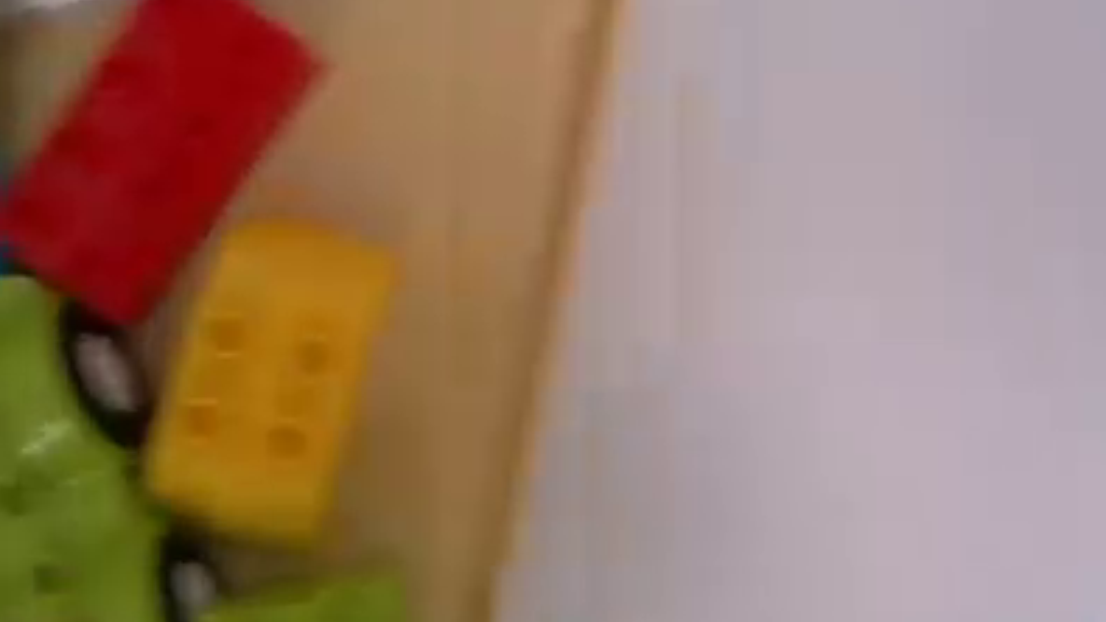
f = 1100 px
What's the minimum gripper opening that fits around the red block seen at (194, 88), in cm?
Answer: 3.3 cm
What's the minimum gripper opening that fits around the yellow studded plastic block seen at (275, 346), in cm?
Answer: 3.5 cm
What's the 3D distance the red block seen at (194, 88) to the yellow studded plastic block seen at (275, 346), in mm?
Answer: 51 mm
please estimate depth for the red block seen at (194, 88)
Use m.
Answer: 0.206 m
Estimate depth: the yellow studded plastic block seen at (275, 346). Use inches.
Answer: 8.0 in
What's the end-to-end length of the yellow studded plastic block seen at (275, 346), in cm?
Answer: 6.1 cm
